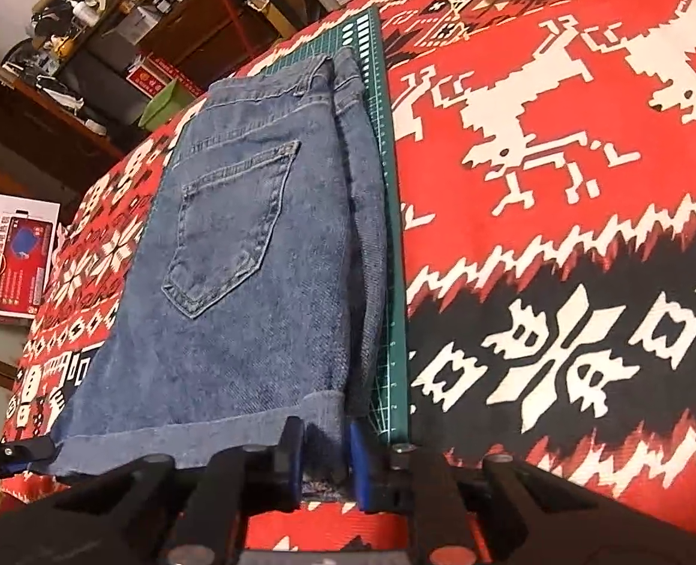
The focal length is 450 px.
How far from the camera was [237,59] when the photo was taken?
1745mm

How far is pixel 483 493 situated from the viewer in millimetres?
76

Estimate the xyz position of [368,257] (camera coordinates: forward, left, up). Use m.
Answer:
(0.230, -0.010, 0.013)

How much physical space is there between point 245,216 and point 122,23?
1942 millimetres

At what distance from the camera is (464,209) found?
0.221m

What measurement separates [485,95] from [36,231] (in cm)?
183.9

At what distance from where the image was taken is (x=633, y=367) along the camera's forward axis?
13.8 cm

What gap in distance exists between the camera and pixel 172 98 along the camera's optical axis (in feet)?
5.666

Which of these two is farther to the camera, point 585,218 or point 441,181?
point 441,181

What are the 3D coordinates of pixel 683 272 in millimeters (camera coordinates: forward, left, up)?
(140, -133, 7)

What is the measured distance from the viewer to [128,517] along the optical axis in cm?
5.8

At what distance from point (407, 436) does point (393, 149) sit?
178 millimetres

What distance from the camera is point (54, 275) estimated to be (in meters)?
0.614

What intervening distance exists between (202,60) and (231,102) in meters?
1.707

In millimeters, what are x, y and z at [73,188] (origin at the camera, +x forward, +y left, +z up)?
(2733, 1960, 725)

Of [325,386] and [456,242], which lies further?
[456,242]

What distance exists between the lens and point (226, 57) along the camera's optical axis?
1.741 meters

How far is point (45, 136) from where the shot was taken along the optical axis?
2.203m

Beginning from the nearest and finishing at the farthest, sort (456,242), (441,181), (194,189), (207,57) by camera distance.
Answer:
(456,242), (441,181), (194,189), (207,57)

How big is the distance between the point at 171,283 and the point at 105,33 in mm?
2027

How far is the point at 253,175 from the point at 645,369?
0.871ft

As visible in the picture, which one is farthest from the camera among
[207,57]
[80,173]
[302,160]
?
[80,173]

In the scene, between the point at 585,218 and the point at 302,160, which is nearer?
the point at 585,218
